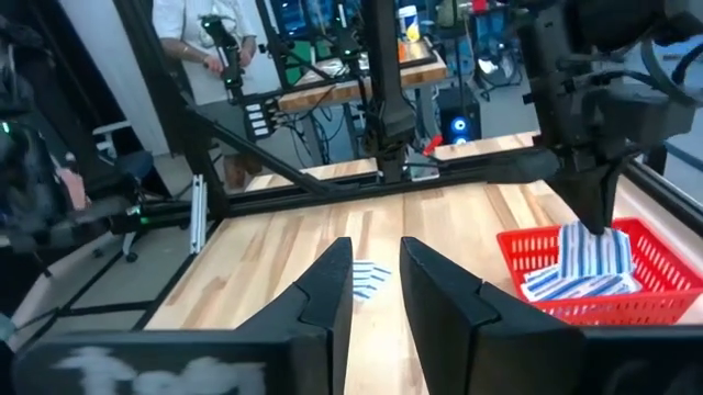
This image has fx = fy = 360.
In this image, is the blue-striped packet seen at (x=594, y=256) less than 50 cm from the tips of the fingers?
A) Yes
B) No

A

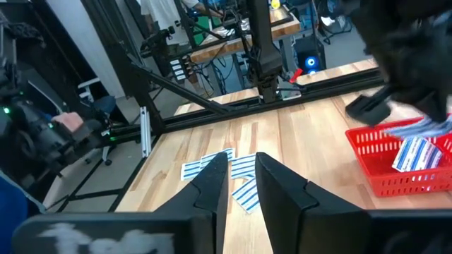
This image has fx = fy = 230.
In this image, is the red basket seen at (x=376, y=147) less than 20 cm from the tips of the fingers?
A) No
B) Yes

A

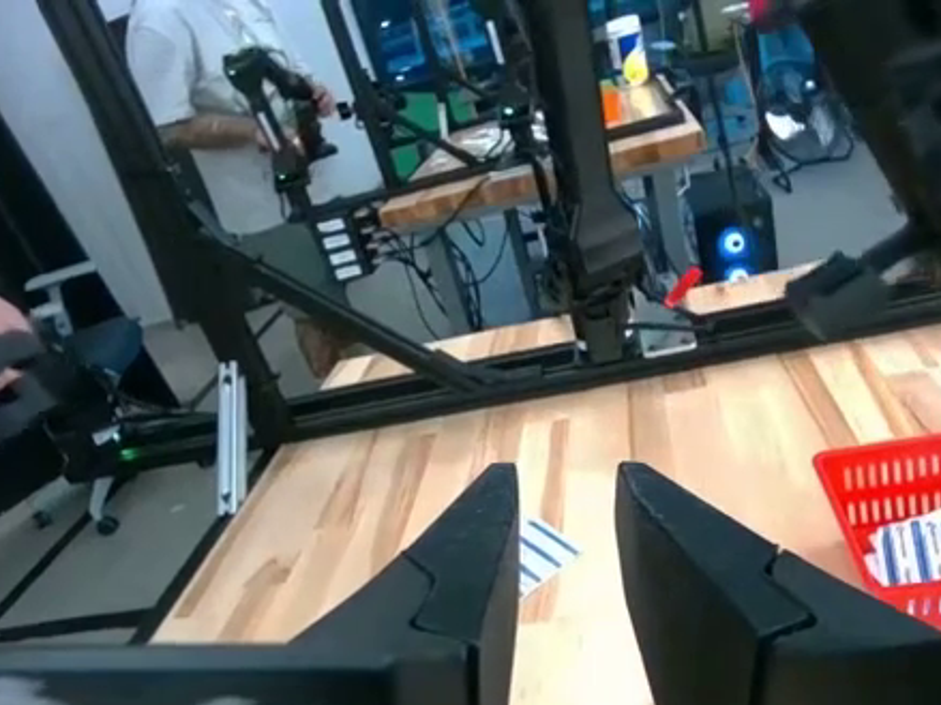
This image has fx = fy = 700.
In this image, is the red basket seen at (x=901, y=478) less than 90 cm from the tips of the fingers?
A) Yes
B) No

A

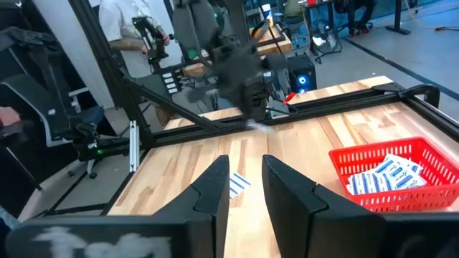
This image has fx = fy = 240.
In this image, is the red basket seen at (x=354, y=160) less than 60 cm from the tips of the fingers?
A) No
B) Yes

B

